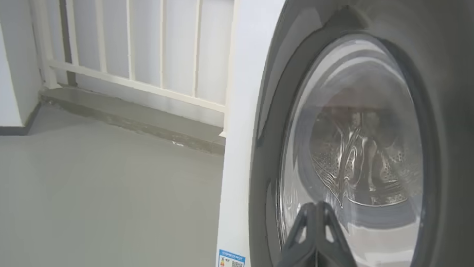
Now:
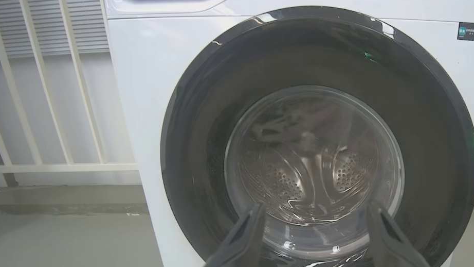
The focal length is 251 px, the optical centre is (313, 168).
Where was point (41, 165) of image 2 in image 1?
[105, 73]
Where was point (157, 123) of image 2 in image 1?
[261, 60]
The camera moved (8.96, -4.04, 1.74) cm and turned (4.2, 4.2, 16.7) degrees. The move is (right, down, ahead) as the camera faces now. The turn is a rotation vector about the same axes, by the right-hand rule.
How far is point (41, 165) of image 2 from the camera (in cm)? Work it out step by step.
Match in image 1: (105, 73)
Lens distortion: too large to triangulate
Depth by eye ~ 115.9 cm
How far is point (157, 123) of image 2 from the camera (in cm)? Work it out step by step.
Match in image 1: (261, 60)
Lens distortion: small
Without the rotation = (261, 60) rotated by (-4.2, -4.2, -16.7) degrees = (217, 101)
Parallax in x = 217 - 157 = 60 px
Pixels from centre = 217 - 313 = -96 px
Depth = (focal length * move right - pixels from centre * move ahead) / parallax = (251 * 8.96 - (-96) * 1.74) / 60 = (2248.96 - (-167.04)) / 60 = 2416 / 60 = 40.3 cm
